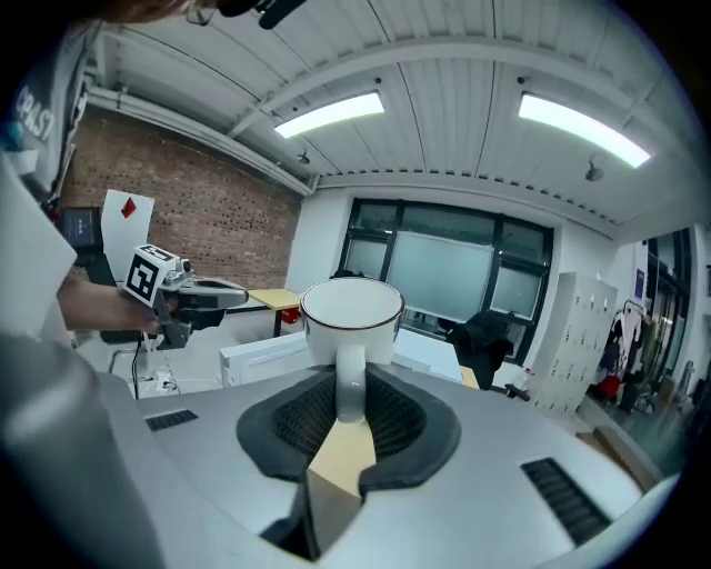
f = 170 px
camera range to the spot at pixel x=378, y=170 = 2554 mm
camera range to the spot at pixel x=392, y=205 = 2970 mm
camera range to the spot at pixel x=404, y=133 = 1572 mm
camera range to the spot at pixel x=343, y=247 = 3271 mm
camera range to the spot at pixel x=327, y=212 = 3182 mm
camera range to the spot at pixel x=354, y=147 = 2044 mm
